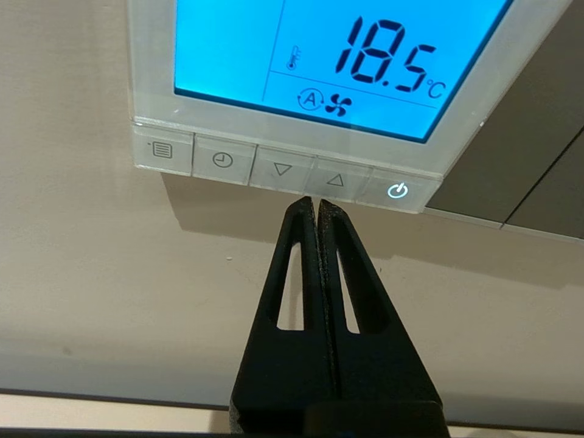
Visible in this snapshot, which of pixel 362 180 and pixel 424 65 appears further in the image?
pixel 362 180

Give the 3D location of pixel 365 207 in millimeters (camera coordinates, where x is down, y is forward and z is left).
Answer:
(-4, 144, -27)

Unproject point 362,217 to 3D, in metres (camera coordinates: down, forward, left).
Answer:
(-0.001, 0.147, -0.026)

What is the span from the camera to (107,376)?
0.252m

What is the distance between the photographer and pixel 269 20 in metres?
0.081

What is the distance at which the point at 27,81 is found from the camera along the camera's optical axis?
0.352 feet

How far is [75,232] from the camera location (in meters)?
0.152

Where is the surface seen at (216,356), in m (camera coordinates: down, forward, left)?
(0.082, 0.231, 0.045)

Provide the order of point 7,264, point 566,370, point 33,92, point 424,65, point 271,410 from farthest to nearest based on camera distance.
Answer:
point 566,370
point 7,264
point 33,92
point 424,65
point 271,410

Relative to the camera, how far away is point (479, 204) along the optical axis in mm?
121

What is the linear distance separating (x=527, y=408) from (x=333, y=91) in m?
0.312

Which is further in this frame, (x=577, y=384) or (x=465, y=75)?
(x=577, y=384)

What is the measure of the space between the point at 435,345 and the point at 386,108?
0.557ft

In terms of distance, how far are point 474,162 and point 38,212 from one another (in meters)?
0.150

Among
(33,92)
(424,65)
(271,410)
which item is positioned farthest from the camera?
(33,92)

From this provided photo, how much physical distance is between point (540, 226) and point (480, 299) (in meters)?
0.072

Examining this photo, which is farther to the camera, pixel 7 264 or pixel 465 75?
pixel 7 264

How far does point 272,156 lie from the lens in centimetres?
10.5

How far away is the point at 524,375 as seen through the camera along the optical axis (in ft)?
0.832

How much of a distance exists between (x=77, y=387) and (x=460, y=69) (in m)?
0.296

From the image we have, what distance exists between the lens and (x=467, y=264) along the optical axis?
0.555 ft

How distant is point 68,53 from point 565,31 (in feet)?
0.390

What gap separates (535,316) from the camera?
200 millimetres
